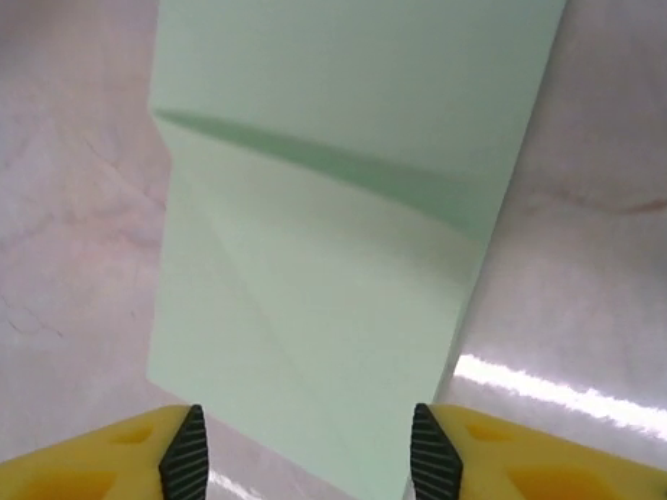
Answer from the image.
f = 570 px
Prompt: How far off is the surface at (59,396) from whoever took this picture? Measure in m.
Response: The depth is 0.22m.

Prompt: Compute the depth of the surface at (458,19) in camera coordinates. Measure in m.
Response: 0.12m, roughly.

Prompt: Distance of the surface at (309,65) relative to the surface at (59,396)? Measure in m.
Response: That's roughly 0.17m.

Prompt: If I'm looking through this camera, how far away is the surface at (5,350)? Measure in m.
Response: About 0.23m.

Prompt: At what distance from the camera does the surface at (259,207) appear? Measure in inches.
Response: Somewhere near 6in.

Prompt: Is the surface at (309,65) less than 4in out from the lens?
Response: No.

